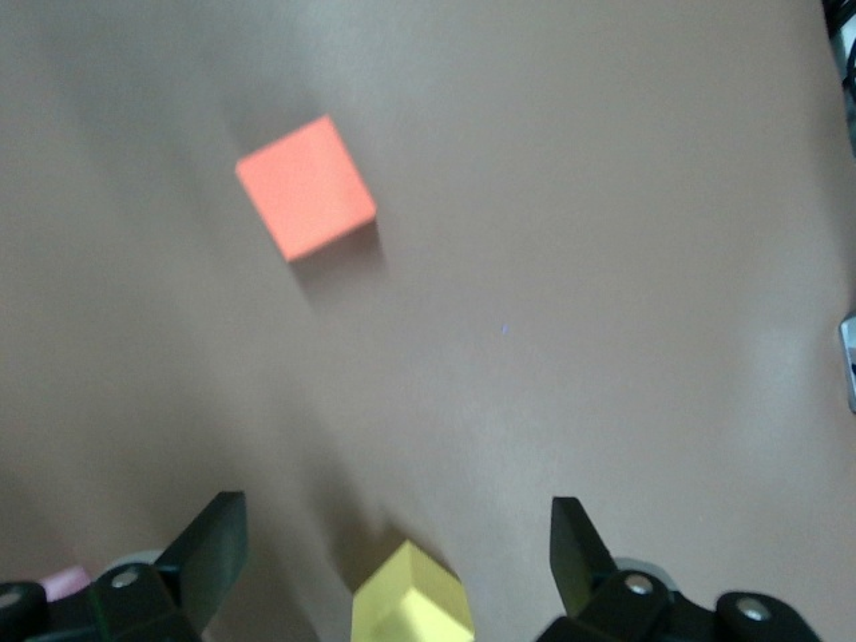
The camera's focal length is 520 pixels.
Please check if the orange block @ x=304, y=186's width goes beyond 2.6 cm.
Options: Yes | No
Yes
